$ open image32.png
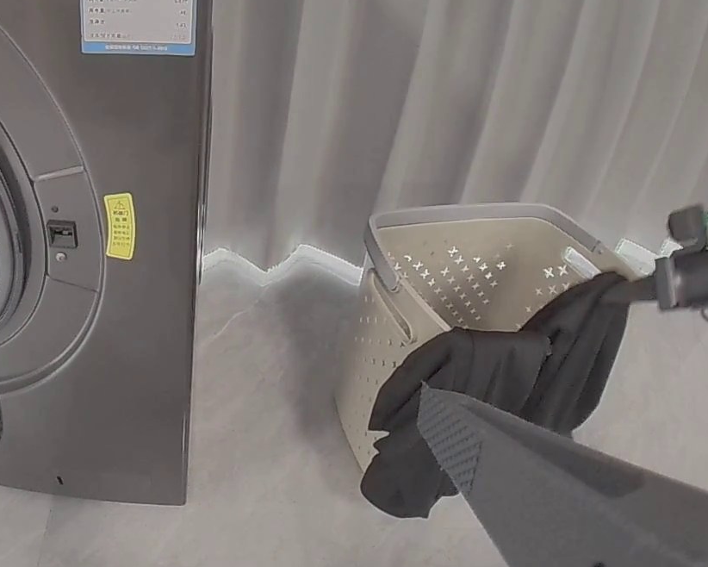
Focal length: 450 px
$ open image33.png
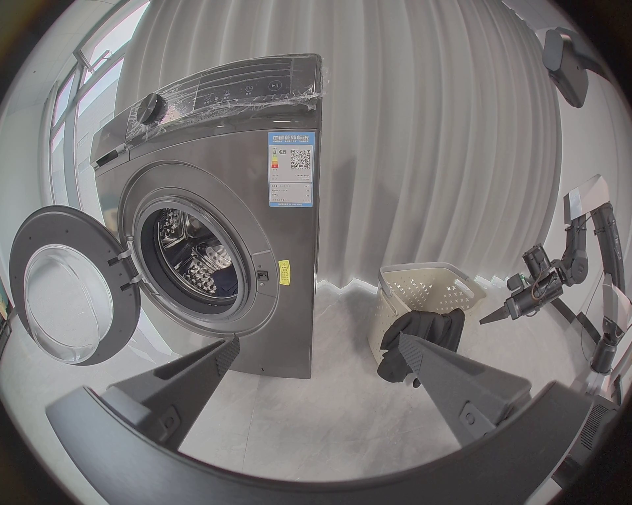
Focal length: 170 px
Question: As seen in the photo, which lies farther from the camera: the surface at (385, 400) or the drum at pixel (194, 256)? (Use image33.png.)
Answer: Farther: the drum at pixel (194, 256)

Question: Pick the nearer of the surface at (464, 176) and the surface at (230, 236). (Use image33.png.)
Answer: the surface at (230, 236)

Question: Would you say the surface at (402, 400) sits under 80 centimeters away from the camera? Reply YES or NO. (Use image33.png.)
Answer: YES

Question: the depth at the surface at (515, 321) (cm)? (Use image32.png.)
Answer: Estimated at 86.2 centimeters.

